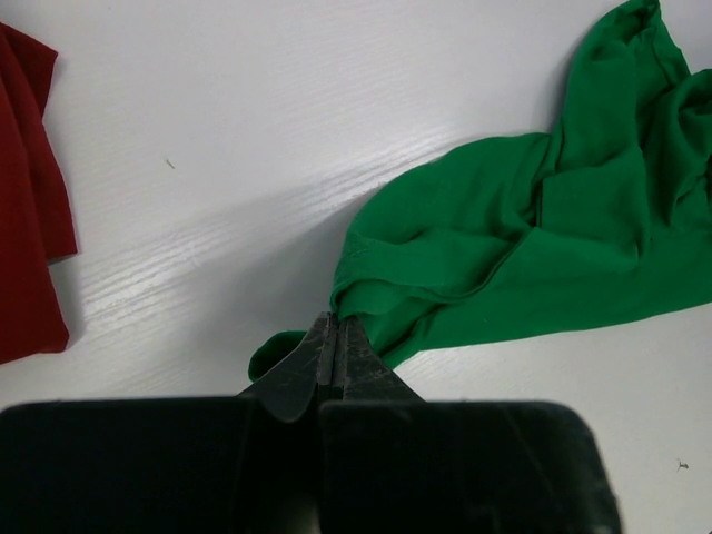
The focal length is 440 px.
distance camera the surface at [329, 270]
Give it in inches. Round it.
Roughly 11 inches from the viewpoint.

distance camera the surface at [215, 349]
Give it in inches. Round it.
Roughly 10 inches from the viewpoint.

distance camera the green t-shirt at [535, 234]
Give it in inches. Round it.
Roughly 11 inches from the viewpoint.

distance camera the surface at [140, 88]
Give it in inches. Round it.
Roughly 10 inches from the viewpoint.

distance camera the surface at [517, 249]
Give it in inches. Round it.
Roughly 11 inches from the viewpoint.

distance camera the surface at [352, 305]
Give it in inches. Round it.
Roughly 8 inches from the viewpoint.

